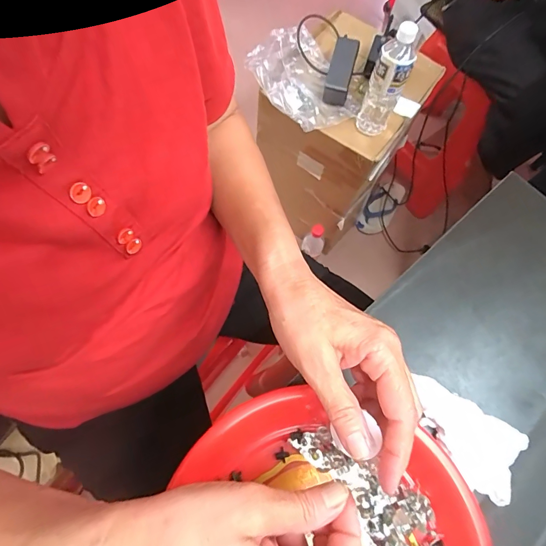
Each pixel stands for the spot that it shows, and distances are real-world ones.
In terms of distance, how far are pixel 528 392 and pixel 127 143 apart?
381 millimetres

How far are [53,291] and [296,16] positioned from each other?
207.7cm

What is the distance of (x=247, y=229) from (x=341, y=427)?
15.9 centimetres

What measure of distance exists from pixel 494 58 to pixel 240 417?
835mm

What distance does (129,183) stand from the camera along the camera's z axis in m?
0.248

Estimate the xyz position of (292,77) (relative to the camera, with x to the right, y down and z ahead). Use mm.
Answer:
(43, -424, 800)

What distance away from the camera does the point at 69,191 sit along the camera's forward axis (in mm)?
220

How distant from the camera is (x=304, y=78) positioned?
2.645ft

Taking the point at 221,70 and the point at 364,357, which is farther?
the point at 221,70

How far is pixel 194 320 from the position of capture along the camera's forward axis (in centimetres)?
38.5

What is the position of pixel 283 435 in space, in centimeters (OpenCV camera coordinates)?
(0.8, 12.8, 29.2)

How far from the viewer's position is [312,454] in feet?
0.954

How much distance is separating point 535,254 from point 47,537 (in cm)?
45.3

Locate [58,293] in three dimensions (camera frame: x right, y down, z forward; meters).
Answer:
(-0.146, 0.014, 0.251)

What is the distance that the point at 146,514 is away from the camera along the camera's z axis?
173 millimetres

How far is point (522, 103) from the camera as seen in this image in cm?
72.5

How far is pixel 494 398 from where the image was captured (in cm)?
32.0

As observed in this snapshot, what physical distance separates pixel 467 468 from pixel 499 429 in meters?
0.040

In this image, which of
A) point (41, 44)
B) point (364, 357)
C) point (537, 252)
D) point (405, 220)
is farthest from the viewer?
point (405, 220)

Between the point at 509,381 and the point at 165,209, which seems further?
the point at 509,381

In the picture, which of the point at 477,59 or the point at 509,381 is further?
the point at 477,59

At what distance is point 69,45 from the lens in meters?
0.185

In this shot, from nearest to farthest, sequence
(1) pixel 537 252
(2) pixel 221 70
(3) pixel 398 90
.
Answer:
(2) pixel 221 70, (1) pixel 537 252, (3) pixel 398 90
